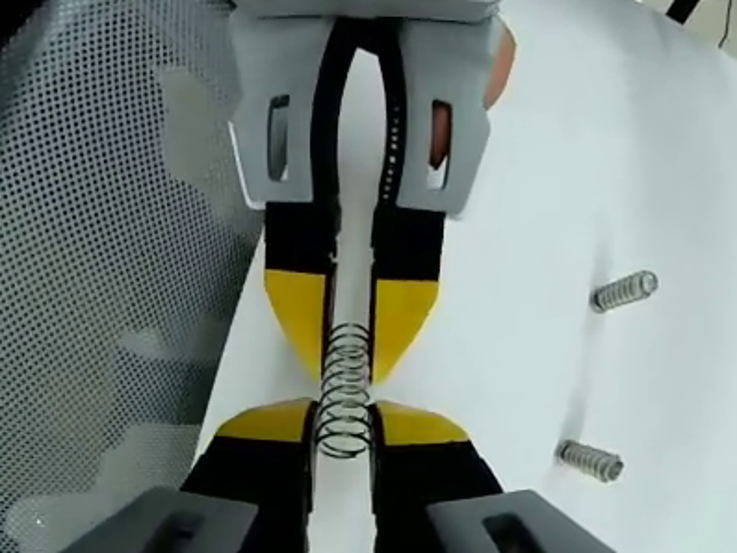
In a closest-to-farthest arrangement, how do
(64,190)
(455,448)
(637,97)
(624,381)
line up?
(455,448) < (64,190) < (624,381) < (637,97)

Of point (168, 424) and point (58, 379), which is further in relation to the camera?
point (168, 424)

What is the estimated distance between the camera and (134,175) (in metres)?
0.181

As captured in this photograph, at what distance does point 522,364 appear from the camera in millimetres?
223

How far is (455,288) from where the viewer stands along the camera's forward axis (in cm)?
23.4

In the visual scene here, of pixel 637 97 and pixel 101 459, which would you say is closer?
pixel 101 459

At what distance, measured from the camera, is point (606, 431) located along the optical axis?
212 mm

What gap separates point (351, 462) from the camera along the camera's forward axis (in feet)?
0.692

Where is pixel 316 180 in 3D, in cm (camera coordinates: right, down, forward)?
(-1.6, -2.9, 11.6)

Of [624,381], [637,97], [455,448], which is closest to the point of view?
[455,448]

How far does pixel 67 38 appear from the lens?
0.384 ft

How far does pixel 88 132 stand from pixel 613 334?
33.2 cm

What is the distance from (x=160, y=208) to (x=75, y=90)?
3.43 inches

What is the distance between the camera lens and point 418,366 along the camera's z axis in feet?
0.734

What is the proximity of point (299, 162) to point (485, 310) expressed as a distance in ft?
0.522

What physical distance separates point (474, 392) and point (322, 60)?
19.3cm

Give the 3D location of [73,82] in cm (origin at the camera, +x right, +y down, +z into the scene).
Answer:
(-14.0, -8.9, 13.1)

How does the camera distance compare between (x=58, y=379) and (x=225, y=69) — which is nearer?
(x=58, y=379)

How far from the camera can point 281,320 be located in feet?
0.438

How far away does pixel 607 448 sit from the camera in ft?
0.686

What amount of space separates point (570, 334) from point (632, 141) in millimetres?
172

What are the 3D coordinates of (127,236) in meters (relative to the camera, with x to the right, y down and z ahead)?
(-0.134, -0.019, 0.189)

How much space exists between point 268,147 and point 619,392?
254mm
